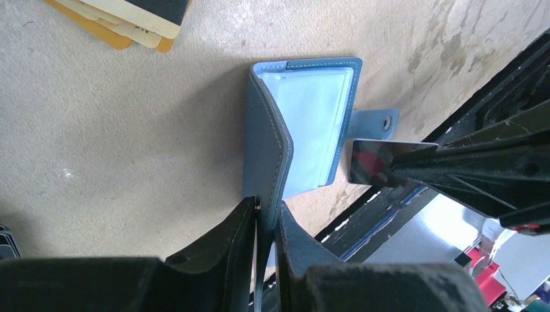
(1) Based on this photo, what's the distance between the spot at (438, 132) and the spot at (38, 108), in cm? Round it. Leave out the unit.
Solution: 34
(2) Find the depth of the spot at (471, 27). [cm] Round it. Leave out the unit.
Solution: 24
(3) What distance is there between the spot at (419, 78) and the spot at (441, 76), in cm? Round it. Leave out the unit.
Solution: 3
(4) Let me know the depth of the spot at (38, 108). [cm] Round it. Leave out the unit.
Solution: 11
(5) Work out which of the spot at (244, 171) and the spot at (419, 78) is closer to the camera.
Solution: spot at (244, 171)
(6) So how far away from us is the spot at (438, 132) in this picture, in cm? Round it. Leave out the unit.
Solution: 31
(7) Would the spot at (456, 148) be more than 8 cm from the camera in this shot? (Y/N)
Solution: Y
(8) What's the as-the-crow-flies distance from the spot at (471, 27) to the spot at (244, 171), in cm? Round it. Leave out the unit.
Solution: 23
